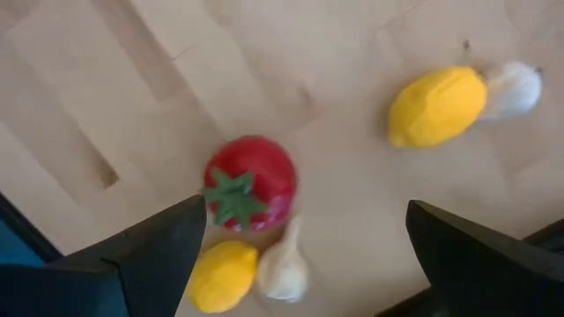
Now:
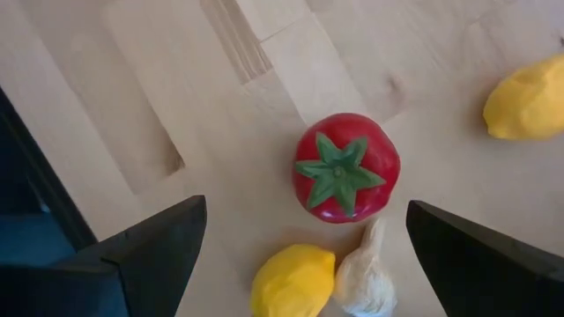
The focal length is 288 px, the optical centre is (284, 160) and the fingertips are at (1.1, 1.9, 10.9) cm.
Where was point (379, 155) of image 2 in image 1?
[271, 180]
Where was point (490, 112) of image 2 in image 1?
[391, 122]
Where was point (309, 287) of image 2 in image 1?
[229, 281]
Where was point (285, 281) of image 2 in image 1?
[208, 278]
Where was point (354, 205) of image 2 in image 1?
[251, 223]
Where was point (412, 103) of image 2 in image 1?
[324, 110]
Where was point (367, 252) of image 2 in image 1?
[281, 247]
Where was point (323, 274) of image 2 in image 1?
[242, 269]
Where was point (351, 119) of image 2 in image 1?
[250, 146]
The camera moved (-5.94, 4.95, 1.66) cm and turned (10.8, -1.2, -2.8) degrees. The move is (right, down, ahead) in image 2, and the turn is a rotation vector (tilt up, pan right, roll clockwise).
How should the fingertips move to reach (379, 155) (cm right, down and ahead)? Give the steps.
Same point in image 1: (271, 180)
Lens distortion: small
Without the rotation = (271, 180) rotated by (-10.8, 1.2, 2.8) degrees = (274, 235)
Shift in x = 274 - 379 = -105 px
Pixels from centre = 274 - 284 = -10 px
Depth = (focal length * move right - pixels from centre * move ahead) / shift = (288 * (-5.94) - (-10) * 1.66) / (-105) = (-1710.72 - (-16.6)) / (-105) = -1694.12 / (-105) = 16.1 cm
Right of the camera = (x - centre x) * depth / focal length = (379 - 284) * 16.1 / 288 = 5.3 cm
Down from the camera = (y - centre y) * depth / focal length = (155 - 160) * 16.1 / 288 = -0.3 cm
Offset = (right, down, depth) - fingertips = (5.3, -0.3, 16.1) - (1.1, 1.9, 10.9) = (4.2, -2.2, 5.2) cm
Would closing now pinch that exact spot? no
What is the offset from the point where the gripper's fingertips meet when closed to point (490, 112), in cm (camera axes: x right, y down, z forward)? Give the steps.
Same point in image 1: (391, 122)
Lens distortion: small
Without the rotation = (391, 122) rotated by (-10.8, 1.2, 2.8) degrees = (398, 182)
Shift in x = 398 - 490 = -92 px
Pixels from centre = 398 - 284 = 114 px
Depth = (focal length * move right - pixels from centre * move ahead) / shift = (288 * (-5.94) - 114 * 1.66) / (-92) = (-1710.72 - 189.24) / (-92) = -1899.96 / (-92) = 20.7 cm
Right of the camera ≈ 15.0 cm
Down from the camera ≈ -3.5 cm
Offset = (right, down, depth) - fingertips = (15.0, -3.5, 20.7) - (1.1, 1.9, 10.9) = (13.9, -5.4, 9.8) cm
Would closing now pinch that exact spot? no
